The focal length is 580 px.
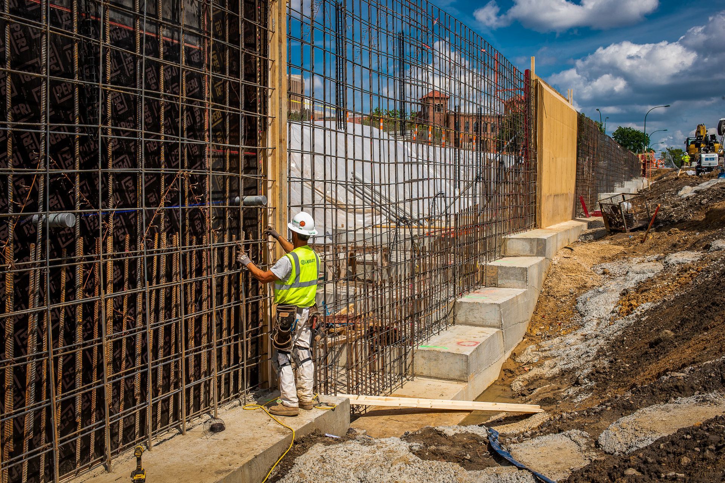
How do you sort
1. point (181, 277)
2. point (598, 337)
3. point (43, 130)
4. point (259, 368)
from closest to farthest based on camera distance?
1. point (43, 130)
2. point (181, 277)
3. point (259, 368)
4. point (598, 337)

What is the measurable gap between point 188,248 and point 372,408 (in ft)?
11.9

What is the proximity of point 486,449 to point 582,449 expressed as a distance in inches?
33.3

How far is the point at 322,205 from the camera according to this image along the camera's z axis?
19.4ft

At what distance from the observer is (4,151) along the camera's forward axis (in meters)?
3.51

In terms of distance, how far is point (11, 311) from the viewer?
3527mm

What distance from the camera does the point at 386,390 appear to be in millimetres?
7512

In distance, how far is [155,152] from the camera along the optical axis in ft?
14.9

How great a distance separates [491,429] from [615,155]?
2918 cm

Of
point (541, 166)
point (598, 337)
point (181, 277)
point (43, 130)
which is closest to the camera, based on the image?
point (43, 130)

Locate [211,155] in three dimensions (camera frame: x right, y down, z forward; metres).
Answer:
(-1.31, -0.74, 5.02)

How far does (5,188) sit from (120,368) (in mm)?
1478

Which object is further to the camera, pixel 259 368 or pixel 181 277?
pixel 259 368

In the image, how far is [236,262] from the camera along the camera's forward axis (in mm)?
5293

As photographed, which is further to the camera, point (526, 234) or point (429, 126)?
point (526, 234)

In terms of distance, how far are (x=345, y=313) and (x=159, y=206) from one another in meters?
3.72

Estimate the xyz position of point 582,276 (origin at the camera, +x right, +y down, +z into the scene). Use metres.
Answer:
(4.54, 0.73, 11.95)

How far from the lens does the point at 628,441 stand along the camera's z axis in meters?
4.60

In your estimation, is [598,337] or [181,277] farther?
[598,337]

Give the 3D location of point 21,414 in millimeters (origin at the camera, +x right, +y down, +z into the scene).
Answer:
(-1987, 1007, 3373)

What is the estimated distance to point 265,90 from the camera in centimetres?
554

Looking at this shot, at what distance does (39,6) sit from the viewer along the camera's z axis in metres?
3.67

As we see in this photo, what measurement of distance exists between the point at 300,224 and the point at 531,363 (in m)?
5.80
